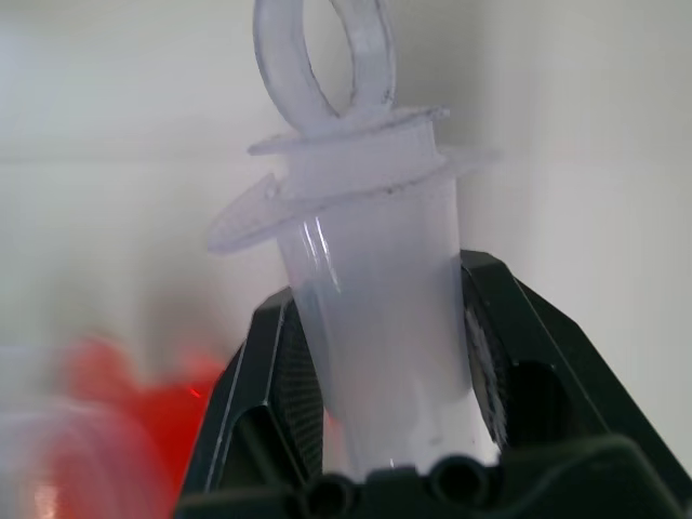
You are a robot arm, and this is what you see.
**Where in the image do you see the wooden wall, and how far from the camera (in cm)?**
can't see any wooden wall

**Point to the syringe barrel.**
378,325

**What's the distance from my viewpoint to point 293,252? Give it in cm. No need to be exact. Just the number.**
7

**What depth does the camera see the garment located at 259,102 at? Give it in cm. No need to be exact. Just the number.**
not in this picture

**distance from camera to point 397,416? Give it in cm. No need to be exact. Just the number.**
8

